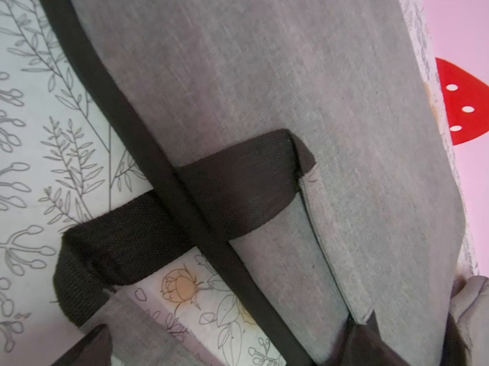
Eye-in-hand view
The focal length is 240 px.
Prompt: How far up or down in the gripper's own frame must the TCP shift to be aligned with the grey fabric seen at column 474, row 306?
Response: 15.1 cm down

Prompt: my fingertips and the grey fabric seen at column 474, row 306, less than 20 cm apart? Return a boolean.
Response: false

